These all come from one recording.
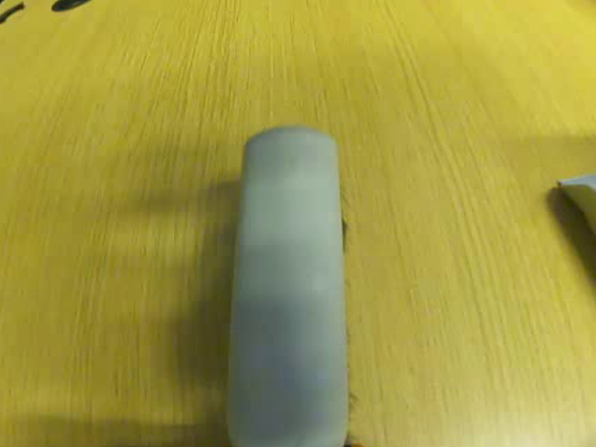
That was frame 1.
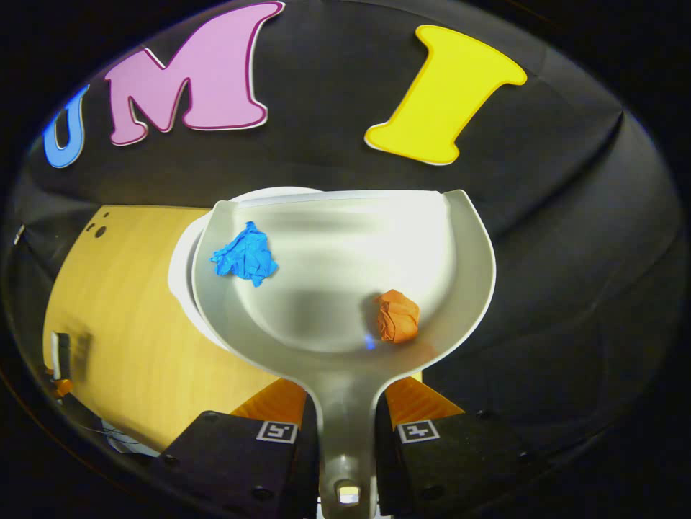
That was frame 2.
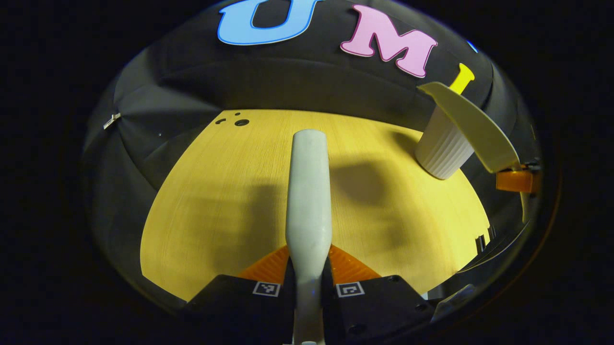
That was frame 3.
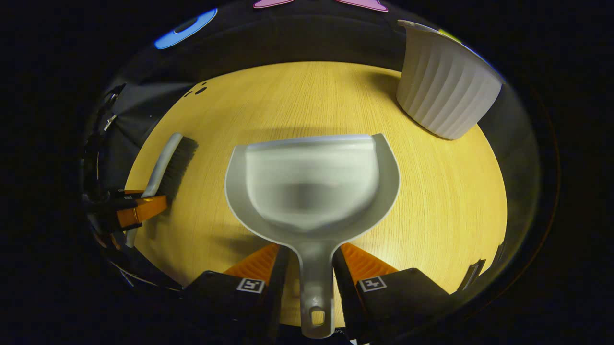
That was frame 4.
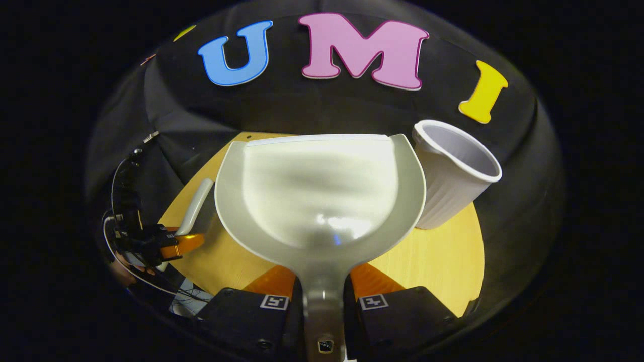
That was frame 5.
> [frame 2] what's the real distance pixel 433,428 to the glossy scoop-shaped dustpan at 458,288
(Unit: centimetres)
Straight line: 11.2 cm.
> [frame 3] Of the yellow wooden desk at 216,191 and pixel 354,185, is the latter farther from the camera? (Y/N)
Y
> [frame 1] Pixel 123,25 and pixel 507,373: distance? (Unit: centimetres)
~38.4 cm
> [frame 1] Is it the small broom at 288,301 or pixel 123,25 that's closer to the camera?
Closer: the small broom at 288,301
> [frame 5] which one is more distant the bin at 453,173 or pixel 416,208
The bin at 453,173 is further.
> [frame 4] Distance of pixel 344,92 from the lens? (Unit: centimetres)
I'd estimate 26.0 cm.
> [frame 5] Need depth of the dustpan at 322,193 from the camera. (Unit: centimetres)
Depth: 16.6 cm.
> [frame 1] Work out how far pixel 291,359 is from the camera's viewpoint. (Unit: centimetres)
Approximately 12.1 cm.
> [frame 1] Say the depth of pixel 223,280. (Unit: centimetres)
About 19.0 cm.
